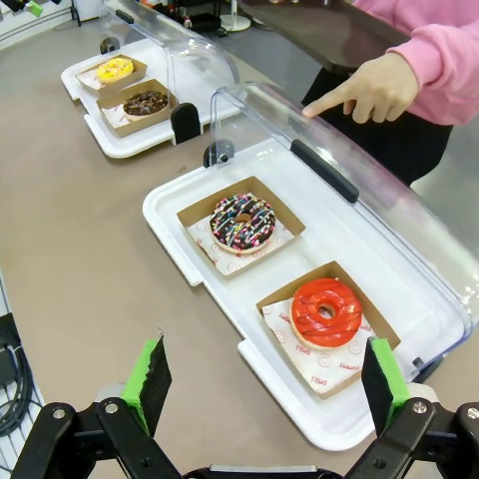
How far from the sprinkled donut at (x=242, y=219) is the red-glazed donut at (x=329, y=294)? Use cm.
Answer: It's about 16.3 cm.
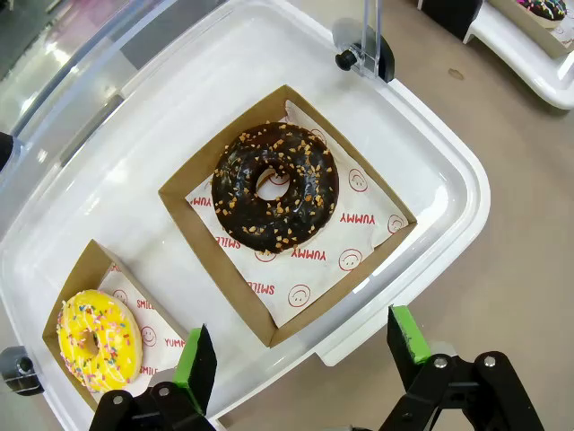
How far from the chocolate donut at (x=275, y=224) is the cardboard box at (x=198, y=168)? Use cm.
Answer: It's about 8.2 cm.
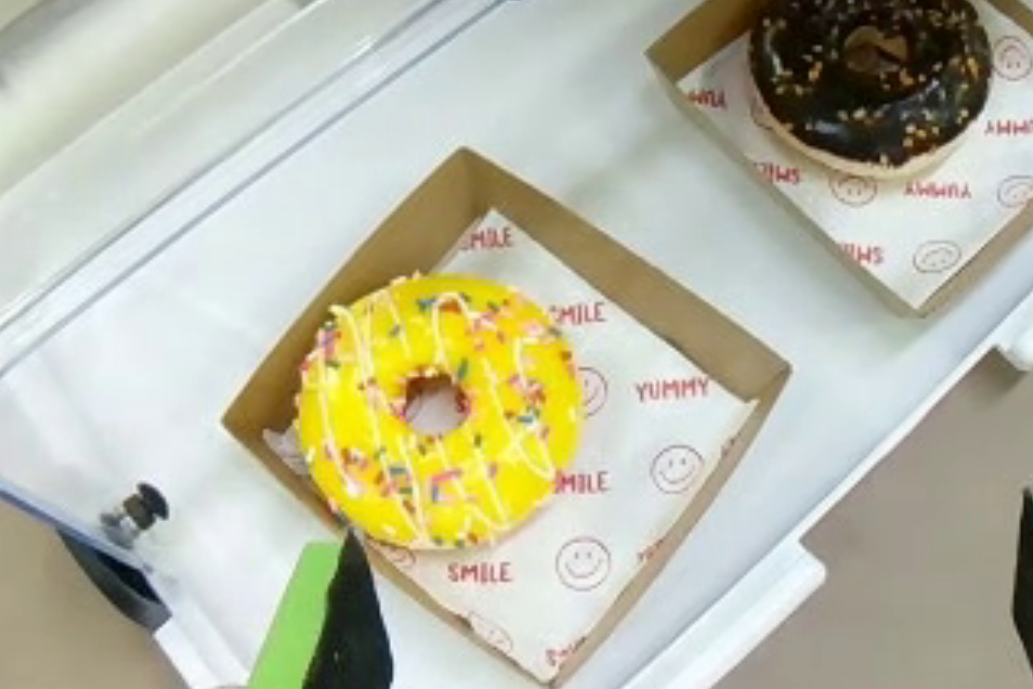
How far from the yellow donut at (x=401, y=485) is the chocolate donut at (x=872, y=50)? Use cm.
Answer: It's about 23.1 cm.
